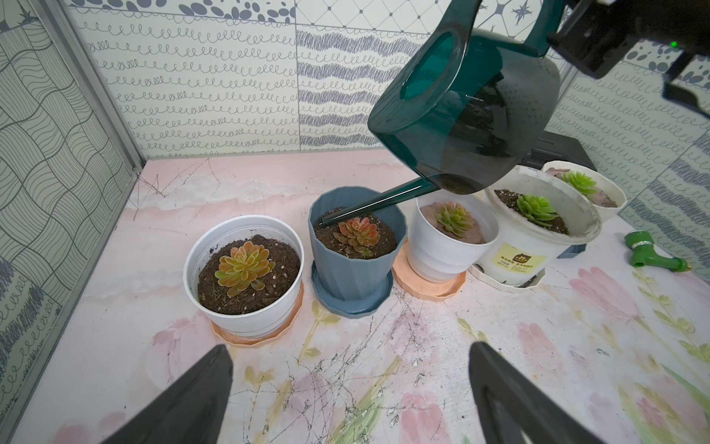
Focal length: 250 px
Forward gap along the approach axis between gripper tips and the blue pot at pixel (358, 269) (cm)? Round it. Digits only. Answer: 18
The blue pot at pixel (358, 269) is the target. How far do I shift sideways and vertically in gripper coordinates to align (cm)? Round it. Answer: 1 right, 10 down
